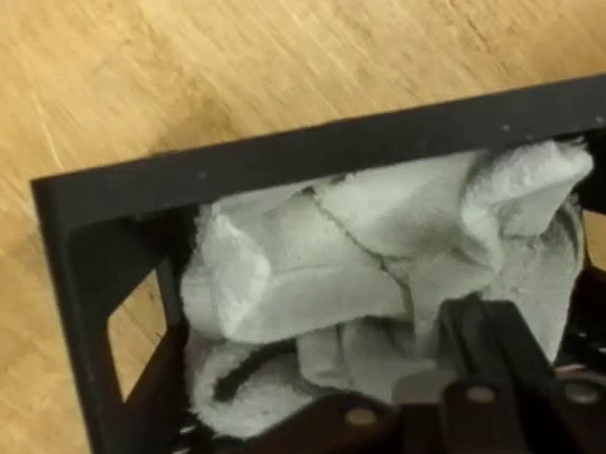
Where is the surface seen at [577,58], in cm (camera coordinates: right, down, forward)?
(9.5, -5.8, 29.4)

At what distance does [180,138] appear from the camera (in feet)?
0.966

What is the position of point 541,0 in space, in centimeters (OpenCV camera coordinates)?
(8.1, -7.7, 29.1)

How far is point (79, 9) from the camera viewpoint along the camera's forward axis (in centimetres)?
28.9

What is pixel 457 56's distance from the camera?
293 mm

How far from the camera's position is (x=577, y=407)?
0.123 m

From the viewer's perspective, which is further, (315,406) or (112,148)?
(112,148)

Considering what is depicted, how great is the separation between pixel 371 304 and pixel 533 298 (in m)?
0.037

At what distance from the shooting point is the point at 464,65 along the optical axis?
0.293 metres

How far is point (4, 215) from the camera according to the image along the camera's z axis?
296mm

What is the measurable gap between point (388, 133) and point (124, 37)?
15.5 cm

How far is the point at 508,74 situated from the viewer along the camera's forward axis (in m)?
0.294

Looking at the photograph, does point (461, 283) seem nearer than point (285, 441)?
No

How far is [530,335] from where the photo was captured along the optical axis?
0.149 m

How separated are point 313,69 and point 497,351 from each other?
0.552ft

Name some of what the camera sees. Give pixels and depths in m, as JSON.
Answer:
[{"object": "crumpled off-white cloth towel", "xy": [369, 249], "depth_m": 0.187}, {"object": "upright black rectangular box", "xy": [383, 130], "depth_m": 0.164}]

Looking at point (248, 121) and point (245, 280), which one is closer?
point (245, 280)

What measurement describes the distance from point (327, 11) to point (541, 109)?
5.62 inches
